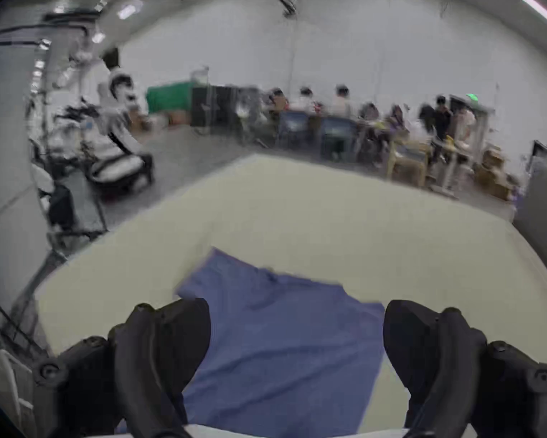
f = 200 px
[INFO] depth at the surface at (x=362, y=225) (centimetres): 70
[INFO] distance between the surface at (x=362, y=52) and the surface at (x=380, y=125) (centimetres): 295
[INFO] depth reading for the surface at (x=255, y=159) (centimetres): 136
[INFO] depth offset the surface at (x=380, y=125) relative to the surface at (x=413, y=122) (centimetres): 92
[INFO] straight-line distance the surface at (x=362, y=225) to the surface at (x=255, y=159) (centimetres): 91
[INFO] closest to lens, the surface at (x=362, y=52) or the surface at (x=254, y=172): surface at (x=254, y=172)
